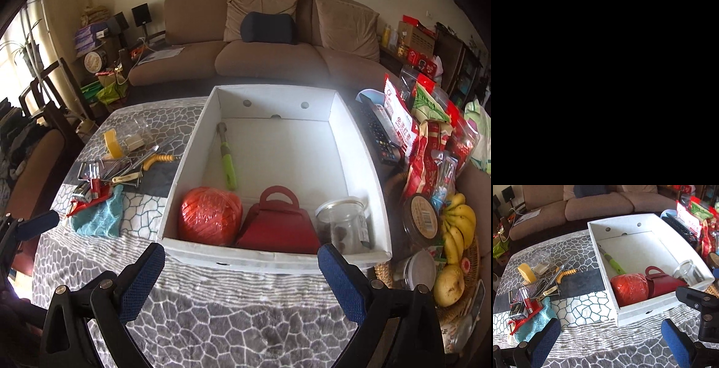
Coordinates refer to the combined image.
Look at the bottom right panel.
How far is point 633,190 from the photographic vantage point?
4.000 ft

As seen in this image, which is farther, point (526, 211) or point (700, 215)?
point (526, 211)

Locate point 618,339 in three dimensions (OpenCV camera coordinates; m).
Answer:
(0.032, 0.161, 0.275)

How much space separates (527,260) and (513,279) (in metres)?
0.119

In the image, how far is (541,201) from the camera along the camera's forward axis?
1129mm

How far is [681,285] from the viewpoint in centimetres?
28.0

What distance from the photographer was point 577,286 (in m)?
0.389

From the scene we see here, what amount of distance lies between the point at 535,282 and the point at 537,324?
14.9 centimetres

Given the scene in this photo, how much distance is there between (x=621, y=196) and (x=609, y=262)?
107.8cm

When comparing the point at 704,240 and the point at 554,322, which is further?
the point at 704,240

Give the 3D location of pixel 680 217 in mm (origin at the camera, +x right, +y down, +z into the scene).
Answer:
(373, -313, 473)

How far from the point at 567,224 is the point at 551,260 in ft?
2.145

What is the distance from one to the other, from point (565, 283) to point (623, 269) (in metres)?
0.207

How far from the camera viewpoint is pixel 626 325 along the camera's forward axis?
0.298 meters

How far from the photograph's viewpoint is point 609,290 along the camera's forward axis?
0.253 meters

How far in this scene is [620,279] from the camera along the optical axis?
0.907 ft

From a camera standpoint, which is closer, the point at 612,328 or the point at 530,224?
the point at 612,328

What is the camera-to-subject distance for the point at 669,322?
0.315ft

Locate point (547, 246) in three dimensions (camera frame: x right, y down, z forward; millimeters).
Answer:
(-296, -156, 549)

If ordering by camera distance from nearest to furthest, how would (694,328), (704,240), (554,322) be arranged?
(554,322) → (694,328) → (704,240)

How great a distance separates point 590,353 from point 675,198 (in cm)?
166.5

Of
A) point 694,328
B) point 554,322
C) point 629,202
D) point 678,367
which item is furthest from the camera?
point 629,202

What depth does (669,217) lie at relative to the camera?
45.0 cm
